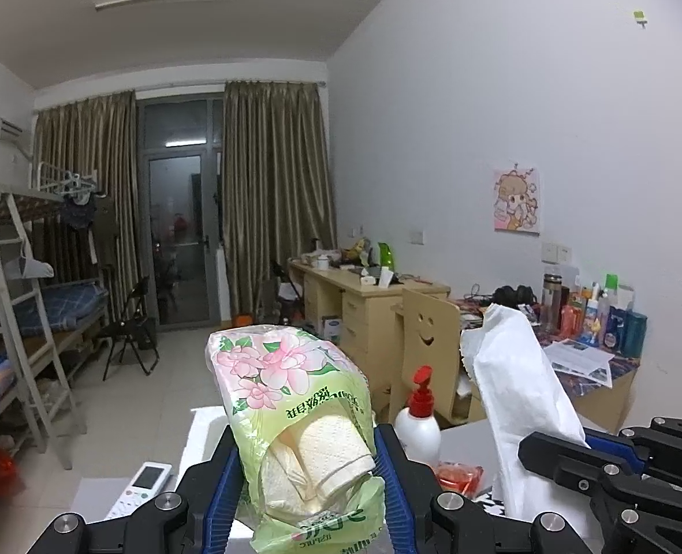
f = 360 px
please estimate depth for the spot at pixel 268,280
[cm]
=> 337 centimetres
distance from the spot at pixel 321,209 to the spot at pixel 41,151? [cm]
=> 327 centimetres
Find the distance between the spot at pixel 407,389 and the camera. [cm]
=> 151 centimetres
